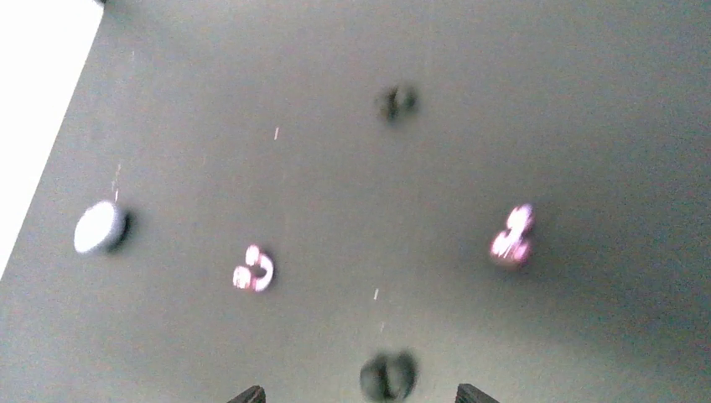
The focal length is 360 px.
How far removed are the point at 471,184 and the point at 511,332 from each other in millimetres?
77

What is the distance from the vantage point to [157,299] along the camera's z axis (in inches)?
12.34

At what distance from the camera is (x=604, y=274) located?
0.155 metres

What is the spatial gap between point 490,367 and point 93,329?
14.71 inches

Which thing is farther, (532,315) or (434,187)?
(434,187)

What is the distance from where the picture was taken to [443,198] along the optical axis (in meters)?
0.203

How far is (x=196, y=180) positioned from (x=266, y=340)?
6.65 inches

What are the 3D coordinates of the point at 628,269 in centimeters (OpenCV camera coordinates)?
(11.6, 2.8, 15.1)

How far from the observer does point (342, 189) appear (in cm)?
24.2

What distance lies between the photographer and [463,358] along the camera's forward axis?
17.4cm

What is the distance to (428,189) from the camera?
0.687 feet

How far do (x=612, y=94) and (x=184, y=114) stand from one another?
36.8cm

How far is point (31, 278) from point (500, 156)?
1.914 feet

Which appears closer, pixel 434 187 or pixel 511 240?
pixel 511 240

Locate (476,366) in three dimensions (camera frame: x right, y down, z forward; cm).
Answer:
(5.9, 7.7, 17.0)

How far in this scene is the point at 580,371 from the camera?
149 mm

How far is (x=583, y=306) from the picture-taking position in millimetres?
155

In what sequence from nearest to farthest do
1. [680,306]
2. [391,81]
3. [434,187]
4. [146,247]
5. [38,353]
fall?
[680,306], [434,187], [391,81], [146,247], [38,353]

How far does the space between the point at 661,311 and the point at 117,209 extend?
0.432 meters

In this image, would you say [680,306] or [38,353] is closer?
[680,306]

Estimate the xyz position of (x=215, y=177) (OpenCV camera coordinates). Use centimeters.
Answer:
(-12.0, -2.2, 32.0)

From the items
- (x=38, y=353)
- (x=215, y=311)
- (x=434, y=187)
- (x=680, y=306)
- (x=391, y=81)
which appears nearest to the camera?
(x=680, y=306)

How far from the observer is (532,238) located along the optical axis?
17.4 centimetres
